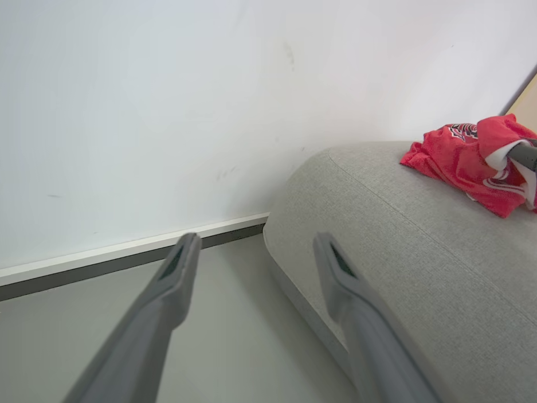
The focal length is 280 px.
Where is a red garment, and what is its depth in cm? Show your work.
Pixel: (459, 155)
Endpoints: (471, 198), (515, 117)
Size in pixels = sqrt((515 - 471)**2 + (198 - 117)**2) = 92 px
Real size ~ 11.7 cm
Distance from the camera = focal length * real size / size in pixels = 280 * 11.7 / 92 = 35.6 cm
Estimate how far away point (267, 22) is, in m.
0.398
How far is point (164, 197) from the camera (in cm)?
50.8
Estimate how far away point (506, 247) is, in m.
0.334
